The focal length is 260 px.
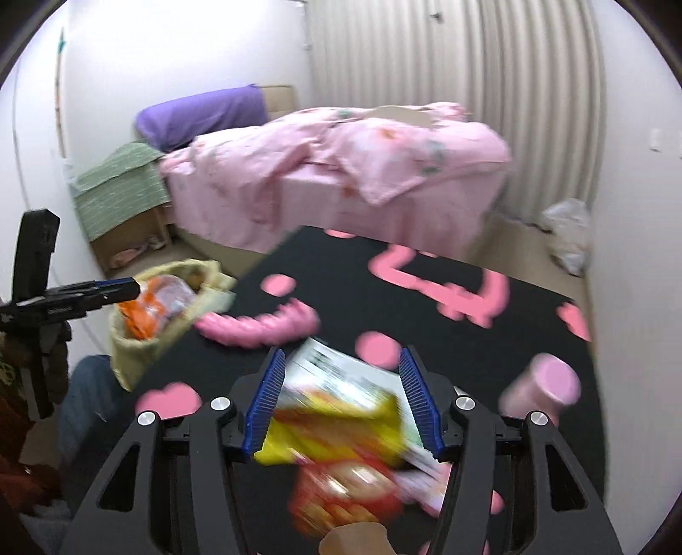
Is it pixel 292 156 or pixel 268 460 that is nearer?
pixel 268 460

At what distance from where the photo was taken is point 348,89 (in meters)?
2.060

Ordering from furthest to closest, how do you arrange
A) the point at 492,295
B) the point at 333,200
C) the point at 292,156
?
the point at 292,156 → the point at 333,200 → the point at 492,295

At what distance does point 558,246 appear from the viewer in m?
1.205

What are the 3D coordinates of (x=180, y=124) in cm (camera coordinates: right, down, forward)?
(-119.4, -120.2, 140.4)

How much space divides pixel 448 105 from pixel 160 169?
1.891 m

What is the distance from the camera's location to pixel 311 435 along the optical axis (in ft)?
0.588

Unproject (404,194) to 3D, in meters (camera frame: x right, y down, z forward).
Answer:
(0.112, -0.165, 0.442)

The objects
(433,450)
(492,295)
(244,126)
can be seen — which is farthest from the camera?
(244,126)

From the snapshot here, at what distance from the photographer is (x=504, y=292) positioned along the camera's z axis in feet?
1.136

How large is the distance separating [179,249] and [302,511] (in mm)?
1843

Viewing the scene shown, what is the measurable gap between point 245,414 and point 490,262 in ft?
4.896

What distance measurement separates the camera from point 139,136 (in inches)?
49.27

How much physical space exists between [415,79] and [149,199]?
2226mm

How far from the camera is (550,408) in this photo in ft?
0.494

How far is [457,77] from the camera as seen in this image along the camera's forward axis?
4.626 ft

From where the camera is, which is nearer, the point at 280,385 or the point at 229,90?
the point at 280,385

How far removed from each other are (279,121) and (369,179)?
1.474 ft

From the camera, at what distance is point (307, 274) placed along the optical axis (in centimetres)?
37.5

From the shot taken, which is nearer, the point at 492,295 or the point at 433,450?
the point at 433,450

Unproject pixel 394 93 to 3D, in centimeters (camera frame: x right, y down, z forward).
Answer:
(46.1, -171.1, 184.1)

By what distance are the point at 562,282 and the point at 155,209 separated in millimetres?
2605

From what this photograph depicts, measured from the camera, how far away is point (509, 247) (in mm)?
1409
